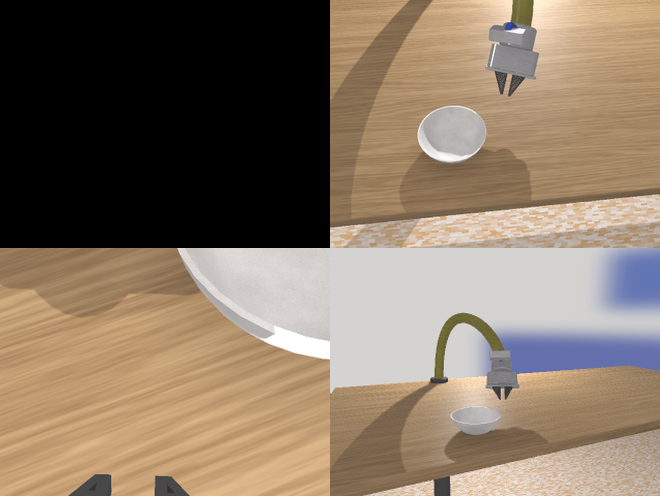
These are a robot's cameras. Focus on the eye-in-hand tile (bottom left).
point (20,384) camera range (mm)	205
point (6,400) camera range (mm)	201
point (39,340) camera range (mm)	216
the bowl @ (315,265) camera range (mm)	232
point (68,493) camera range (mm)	181
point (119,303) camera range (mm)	227
